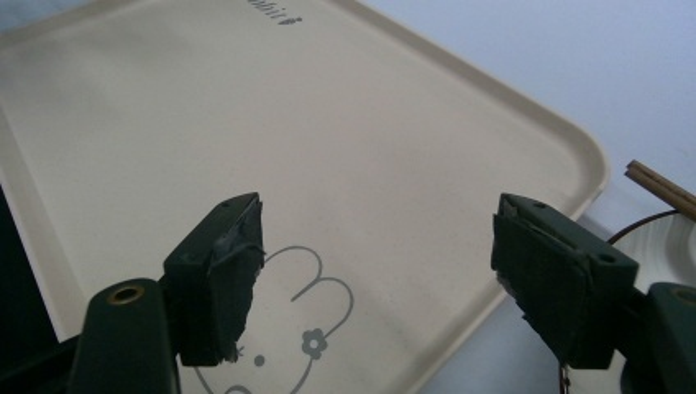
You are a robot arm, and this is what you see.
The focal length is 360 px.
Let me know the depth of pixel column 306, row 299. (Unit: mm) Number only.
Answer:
166
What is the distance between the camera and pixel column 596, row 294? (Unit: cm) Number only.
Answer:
6.6
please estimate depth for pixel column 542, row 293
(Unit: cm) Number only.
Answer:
7.8
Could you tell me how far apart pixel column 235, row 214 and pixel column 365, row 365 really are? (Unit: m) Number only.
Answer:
0.099
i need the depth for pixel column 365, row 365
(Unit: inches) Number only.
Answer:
5.9
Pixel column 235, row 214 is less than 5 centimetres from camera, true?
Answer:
No.
